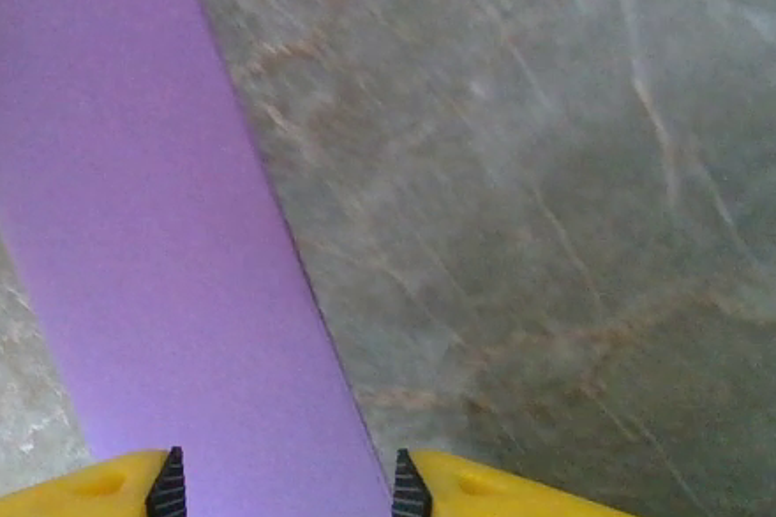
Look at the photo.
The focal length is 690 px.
- Does the long strip at (x=124, y=159) sit on the left-hand side of the gripper in this picture?
- Yes
- Advance the TCP 2.7 centimetres along its approach direction: would it remain short of the long strip at (x=124, y=159)?
- Yes
